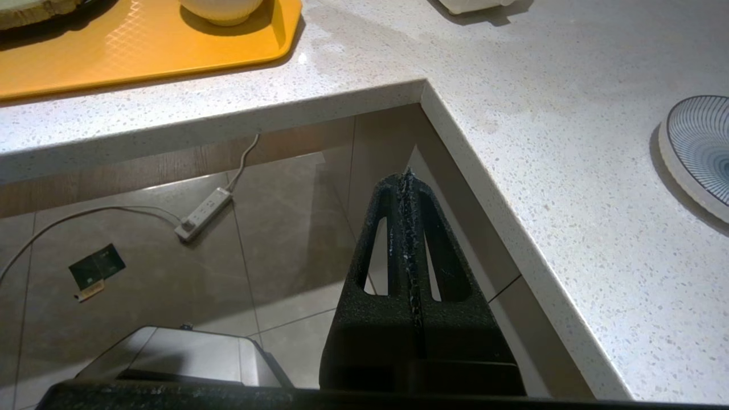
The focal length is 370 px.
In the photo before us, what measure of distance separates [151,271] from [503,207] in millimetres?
1113

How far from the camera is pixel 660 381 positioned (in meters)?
0.267

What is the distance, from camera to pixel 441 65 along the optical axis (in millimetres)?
417

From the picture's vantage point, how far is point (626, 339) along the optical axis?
28.0 cm

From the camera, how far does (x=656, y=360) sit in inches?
10.80

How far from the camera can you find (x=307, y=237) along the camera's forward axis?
1.229 meters

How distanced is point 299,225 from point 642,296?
1.053 m

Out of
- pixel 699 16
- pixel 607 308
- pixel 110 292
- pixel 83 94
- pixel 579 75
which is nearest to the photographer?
pixel 607 308

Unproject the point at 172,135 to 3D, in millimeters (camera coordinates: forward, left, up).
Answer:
(342, 182, 68)

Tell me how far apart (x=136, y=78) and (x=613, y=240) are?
0.474 meters

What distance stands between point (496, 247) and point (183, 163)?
1.240 meters

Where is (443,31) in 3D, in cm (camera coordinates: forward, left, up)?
(45.1, -9.6, 21.9)

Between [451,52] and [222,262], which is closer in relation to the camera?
[451,52]

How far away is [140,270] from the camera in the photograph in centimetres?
110.4

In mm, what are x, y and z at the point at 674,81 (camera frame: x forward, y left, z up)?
(434, -371, 153)

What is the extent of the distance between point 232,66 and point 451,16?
282 mm

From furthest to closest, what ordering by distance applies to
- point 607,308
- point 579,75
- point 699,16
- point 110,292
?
point 110,292 → point 699,16 → point 579,75 → point 607,308

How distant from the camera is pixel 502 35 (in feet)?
1.493

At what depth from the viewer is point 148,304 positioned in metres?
1.055

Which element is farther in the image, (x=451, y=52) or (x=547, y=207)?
(x=451, y=52)

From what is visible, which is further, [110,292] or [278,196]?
[278,196]

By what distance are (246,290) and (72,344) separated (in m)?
0.465

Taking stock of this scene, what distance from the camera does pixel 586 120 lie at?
1.275ft
